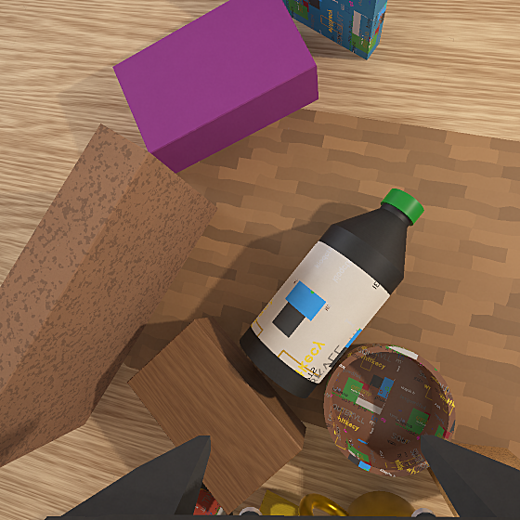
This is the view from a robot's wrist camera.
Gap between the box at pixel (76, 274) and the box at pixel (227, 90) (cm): 1.8 cm
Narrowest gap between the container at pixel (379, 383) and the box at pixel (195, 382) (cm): 2.2 cm
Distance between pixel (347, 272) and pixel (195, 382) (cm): 14.2 cm
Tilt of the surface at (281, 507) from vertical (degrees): 0 degrees
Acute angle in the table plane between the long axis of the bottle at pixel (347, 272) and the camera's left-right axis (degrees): 51 degrees
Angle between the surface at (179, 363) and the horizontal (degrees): 0 degrees
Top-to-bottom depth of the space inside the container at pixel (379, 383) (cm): 3.7 cm
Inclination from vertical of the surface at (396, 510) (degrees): 4 degrees
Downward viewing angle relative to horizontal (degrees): 78 degrees
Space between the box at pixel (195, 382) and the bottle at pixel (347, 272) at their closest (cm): 1.4 cm
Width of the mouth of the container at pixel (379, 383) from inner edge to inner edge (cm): 8.3 cm
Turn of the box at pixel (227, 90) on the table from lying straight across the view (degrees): 24 degrees
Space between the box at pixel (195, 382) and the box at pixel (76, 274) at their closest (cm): 3.0 cm
